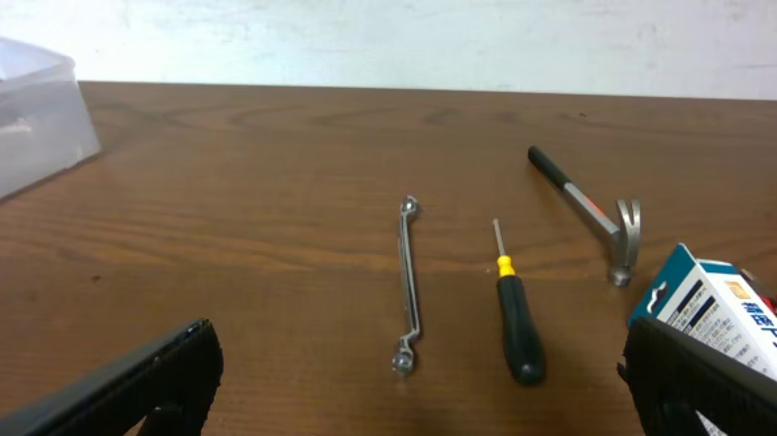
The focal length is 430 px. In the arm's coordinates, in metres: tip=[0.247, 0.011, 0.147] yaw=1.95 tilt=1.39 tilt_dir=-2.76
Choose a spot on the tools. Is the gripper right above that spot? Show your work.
Tools: at (403, 358)
Going straight down, the gripper lands: below the picture
Offset right in the picture ≈ -0.007 m
Offset up in the picture ≈ 0.099 m
Picture right, in the arm's axes = (cos(yaw), sin(yaw)) = (cos(1.95), sin(1.95)) = (-0.370, 0.929)
Picture up, in the arm's axes = (-sin(yaw), cos(yaw)) = (-0.929, -0.370)
Move = offset right * picture right + offset up * picture up = -0.007 * (-0.370, 0.929) + 0.099 * (-0.929, -0.370) = (-0.089, -0.043) m
Target = tip + move = (0.247, 0.011) + (-0.089, -0.043) = (0.158, -0.032) m
Distance to move = sqrt((-0.089)^2 + (-0.043)^2) = 0.099 m
Lined up (within 0.02 m)? 0.099 >= 0.02, so no
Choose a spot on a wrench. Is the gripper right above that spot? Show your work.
Wrench: at (407, 283)
Going straight down, the gripper lands: below the picture
Offset right in the picture ≈ -0.005 m
Offset up in the picture ≈ 0.162 m
Picture right, in the arm's axes = (cos(yaw), sin(yaw)) = (cos(1.95), sin(1.95)) = (-0.370, 0.929)
Picture up, in the arm's axes = (-sin(yaw), cos(yaw)) = (-0.929, -0.370)
Move = offset right * picture right + offset up * picture up = -0.005 * (-0.370, 0.929) + 0.162 * (-0.929, -0.370) = (-0.149, -0.065) m
Target = tip + move = (0.247, 0.011) + (-0.149, -0.065) = (0.098, -0.054) m
Distance to move = sqrt((-0.149)^2 + (-0.065)^2) = 0.163 m
Lined up (within 0.02 m)? 0.163 >= 0.02, so no
